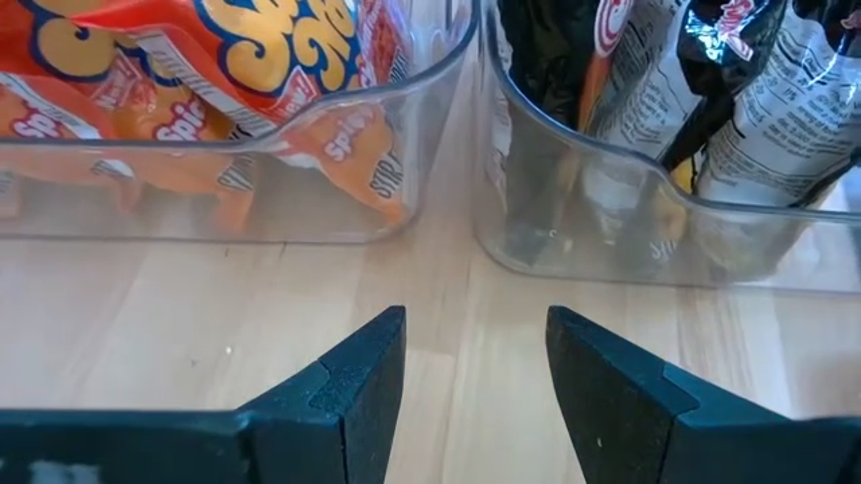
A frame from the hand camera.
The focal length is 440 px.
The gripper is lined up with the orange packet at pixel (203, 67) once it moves three inches to the left and two inches up.
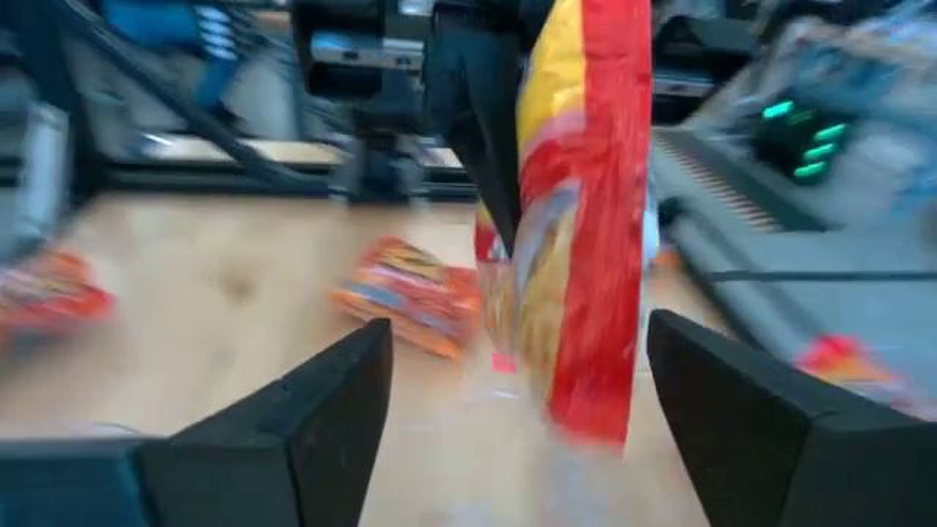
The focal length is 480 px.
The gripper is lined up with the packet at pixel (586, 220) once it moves one inch to the right and one inch up.
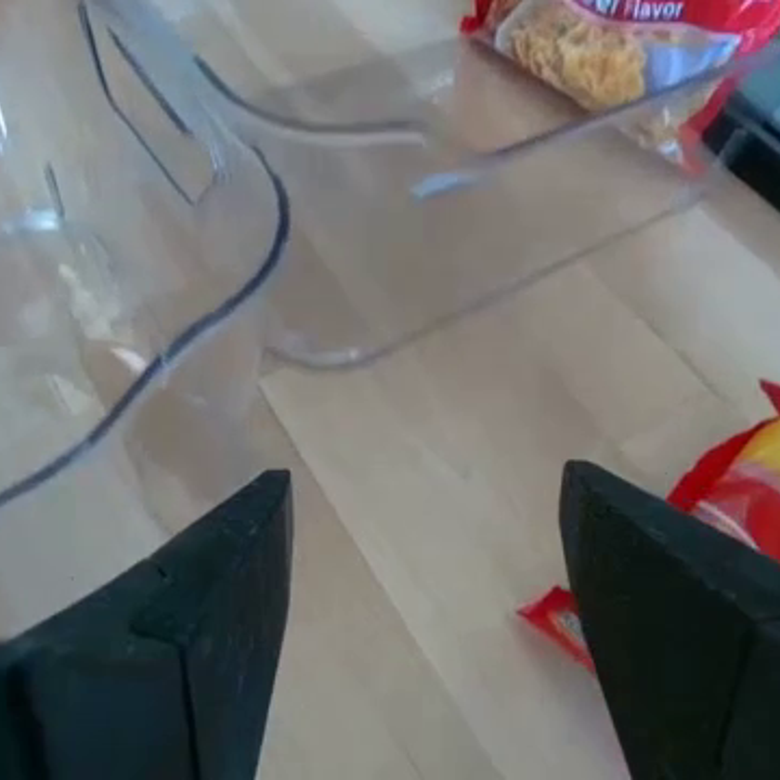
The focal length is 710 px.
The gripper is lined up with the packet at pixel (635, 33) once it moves four inches to the right and four inches up.
